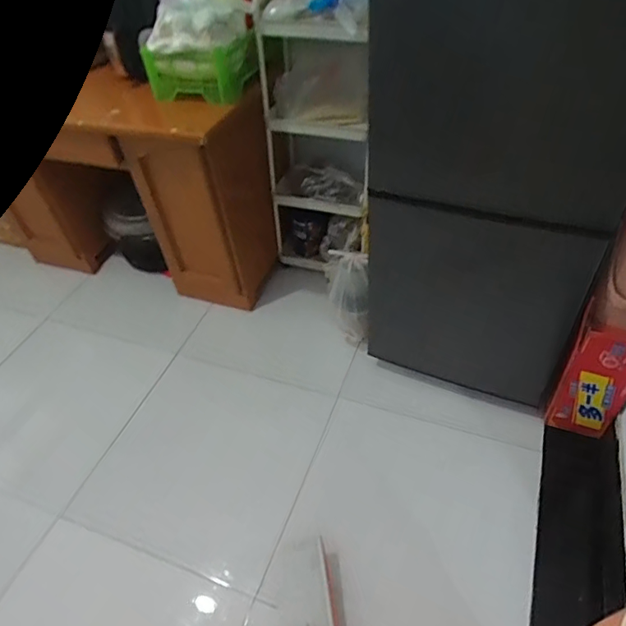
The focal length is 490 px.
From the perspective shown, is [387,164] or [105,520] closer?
[387,164]

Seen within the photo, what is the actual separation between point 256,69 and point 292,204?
479 millimetres

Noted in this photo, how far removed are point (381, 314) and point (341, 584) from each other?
2.383 feet

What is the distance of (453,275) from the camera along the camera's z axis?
1.24 meters

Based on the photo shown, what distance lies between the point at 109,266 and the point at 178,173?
756mm

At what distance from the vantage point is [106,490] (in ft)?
4.83

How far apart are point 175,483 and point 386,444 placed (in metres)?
0.68

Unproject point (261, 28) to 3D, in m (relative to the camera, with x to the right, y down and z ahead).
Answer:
(-0.150, -0.834, 1.435)

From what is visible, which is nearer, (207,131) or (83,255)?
(207,131)

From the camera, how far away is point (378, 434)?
4.958 feet

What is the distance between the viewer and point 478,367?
140.7 centimetres

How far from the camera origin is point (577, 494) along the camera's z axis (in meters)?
1.30

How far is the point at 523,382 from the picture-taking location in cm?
135.9

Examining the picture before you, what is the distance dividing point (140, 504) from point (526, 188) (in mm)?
1368

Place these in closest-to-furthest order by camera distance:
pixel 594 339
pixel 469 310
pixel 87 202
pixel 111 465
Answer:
pixel 594 339
pixel 469 310
pixel 111 465
pixel 87 202

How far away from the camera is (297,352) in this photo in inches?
66.57

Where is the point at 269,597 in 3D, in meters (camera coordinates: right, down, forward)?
(-0.100, 0.649, 1.117)

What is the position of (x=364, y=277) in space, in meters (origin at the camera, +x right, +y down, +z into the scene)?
(0.164, -0.114, 1.560)

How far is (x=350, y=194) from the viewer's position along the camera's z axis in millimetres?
1775

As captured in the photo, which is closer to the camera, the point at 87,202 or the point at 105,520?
the point at 105,520

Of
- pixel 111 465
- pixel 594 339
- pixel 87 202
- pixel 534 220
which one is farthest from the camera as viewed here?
pixel 87 202

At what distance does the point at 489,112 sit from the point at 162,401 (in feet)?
4.39

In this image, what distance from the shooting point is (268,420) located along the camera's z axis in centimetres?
163.9
